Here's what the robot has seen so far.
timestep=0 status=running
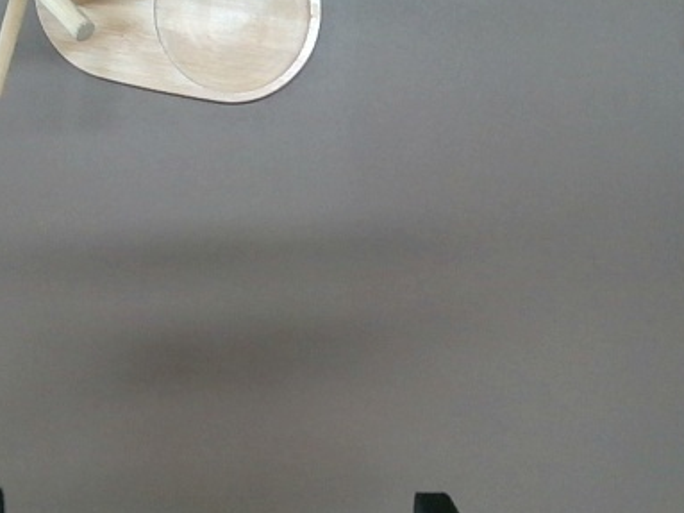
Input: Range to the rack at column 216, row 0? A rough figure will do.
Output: 51 cm
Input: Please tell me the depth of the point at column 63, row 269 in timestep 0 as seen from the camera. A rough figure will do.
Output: 54 cm
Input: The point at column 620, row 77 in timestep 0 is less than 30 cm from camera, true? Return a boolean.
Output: false
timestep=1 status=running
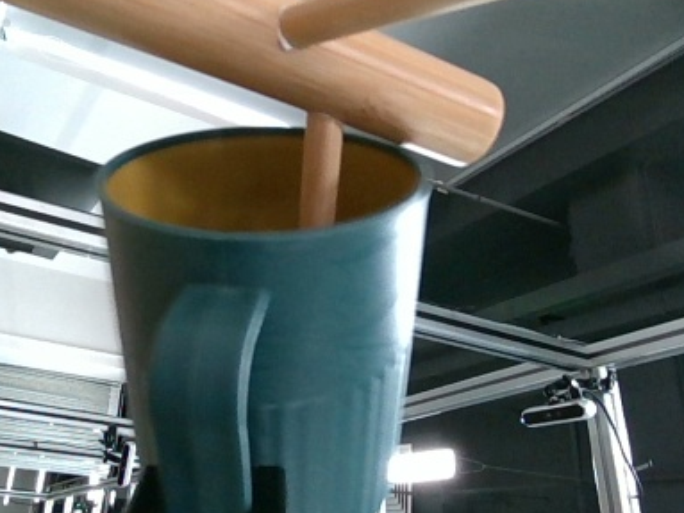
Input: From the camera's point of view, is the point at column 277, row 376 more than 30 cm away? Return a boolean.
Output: false
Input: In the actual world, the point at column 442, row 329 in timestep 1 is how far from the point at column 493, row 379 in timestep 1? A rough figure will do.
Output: 37 cm
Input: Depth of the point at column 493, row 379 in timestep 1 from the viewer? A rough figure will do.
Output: 141 cm
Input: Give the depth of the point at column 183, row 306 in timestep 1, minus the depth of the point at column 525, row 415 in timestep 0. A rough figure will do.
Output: -51 cm
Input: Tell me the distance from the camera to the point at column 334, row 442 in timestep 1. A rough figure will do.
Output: 15 cm
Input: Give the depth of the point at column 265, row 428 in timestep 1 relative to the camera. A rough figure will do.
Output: 14 cm
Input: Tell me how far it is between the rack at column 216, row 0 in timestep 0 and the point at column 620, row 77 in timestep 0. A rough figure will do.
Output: 33 cm
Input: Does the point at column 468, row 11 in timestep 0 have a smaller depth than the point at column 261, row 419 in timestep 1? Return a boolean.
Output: false
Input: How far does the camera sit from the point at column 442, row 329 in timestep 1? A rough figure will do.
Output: 109 cm
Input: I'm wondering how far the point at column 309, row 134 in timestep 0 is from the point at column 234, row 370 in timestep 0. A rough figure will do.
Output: 21 cm
